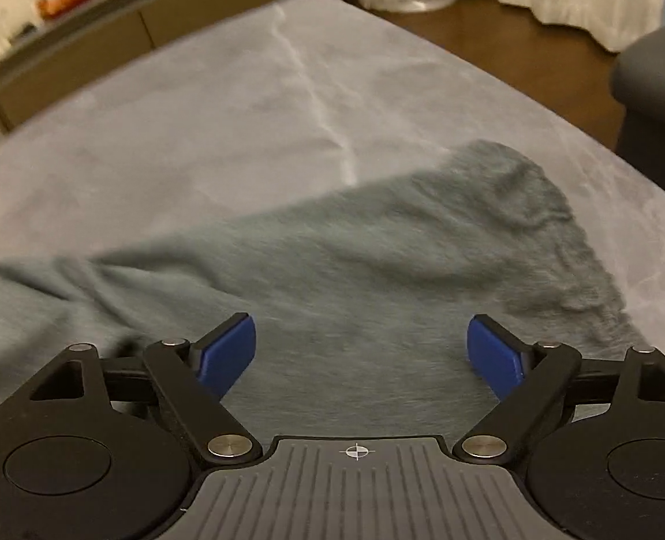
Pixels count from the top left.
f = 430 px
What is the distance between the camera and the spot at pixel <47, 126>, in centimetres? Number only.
41.1
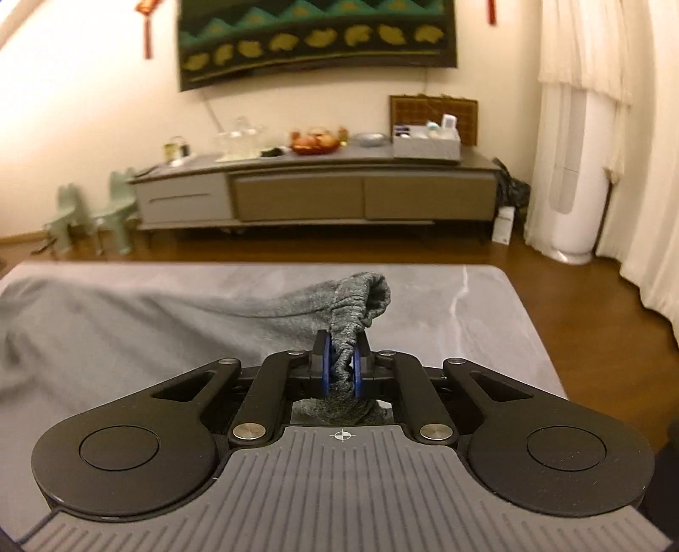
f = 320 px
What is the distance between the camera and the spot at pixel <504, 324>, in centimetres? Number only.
32.3
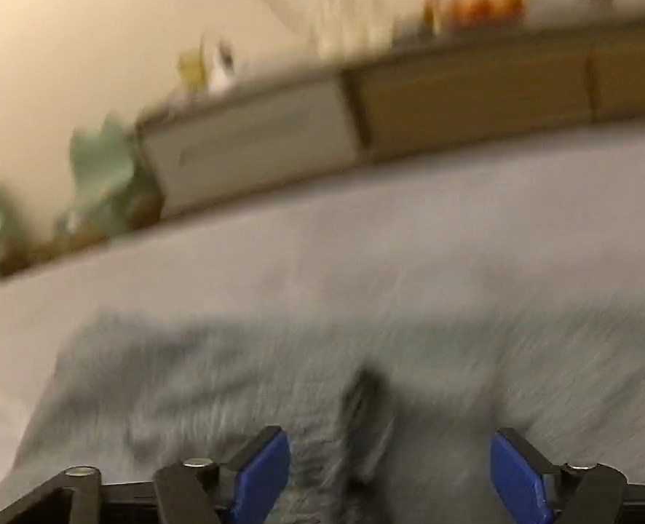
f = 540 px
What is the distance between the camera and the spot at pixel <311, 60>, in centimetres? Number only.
129.4
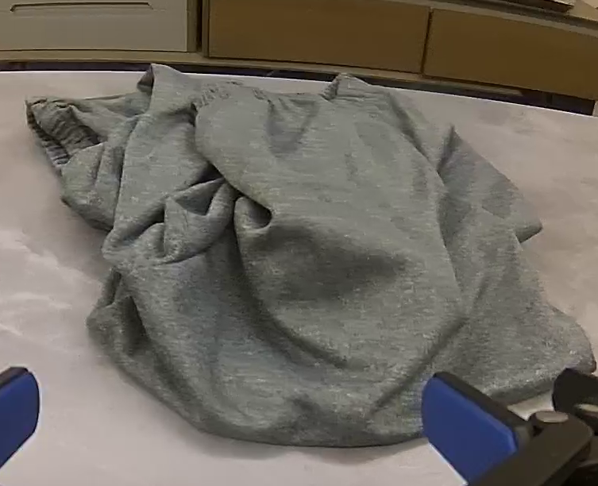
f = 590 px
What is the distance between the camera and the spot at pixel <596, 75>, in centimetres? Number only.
146.8
